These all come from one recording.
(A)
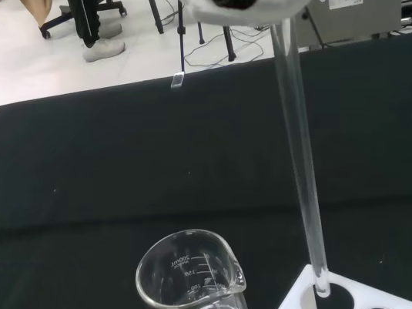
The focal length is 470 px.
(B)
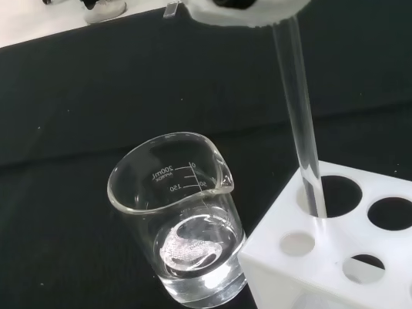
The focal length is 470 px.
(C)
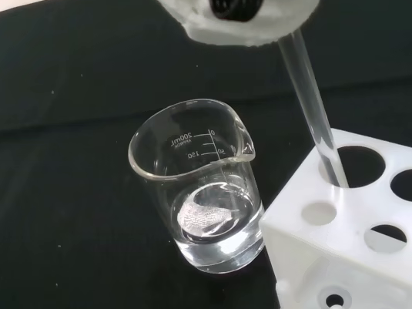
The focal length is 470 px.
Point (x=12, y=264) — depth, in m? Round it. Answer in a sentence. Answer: Measured from the camera, point (x=12, y=264) is 0.37 m away.
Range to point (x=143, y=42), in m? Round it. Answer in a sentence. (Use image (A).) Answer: Seen from the camera, point (x=143, y=42) lies at a depth of 2.96 m.
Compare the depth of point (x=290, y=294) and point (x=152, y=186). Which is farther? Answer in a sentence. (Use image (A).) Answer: Out of point (x=290, y=294) and point (x=152, y=186), the one further from the camera is point (x=152, y=186).
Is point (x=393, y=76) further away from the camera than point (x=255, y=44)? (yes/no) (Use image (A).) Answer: No.
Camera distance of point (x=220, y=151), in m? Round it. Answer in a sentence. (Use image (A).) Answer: The depth of point (x=220, y=151) is 0.58 m.
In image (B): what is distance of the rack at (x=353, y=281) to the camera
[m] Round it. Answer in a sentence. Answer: The distance from the camera to the rack at (x=353, y=281) is 0.19 m.
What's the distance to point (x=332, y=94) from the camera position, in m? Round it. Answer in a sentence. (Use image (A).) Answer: Measured from the camera, point (x=332, y=94) is 0.62 m away.
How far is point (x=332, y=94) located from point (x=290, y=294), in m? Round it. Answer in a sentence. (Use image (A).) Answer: The 3D distance between point (x=332, y=94) and point (x=290, y=294) comes to 0.39 m.
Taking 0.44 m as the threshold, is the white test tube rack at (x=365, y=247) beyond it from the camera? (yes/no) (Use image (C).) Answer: No.
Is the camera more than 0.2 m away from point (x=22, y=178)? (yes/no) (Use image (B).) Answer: Yes.
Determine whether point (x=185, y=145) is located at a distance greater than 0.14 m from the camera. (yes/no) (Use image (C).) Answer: Yes.
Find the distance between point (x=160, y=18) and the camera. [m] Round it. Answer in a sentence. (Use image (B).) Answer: From the look of it, point (x=160, y=18) is 0.70 m from the camera.
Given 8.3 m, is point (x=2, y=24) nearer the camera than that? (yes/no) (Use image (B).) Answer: Yes.
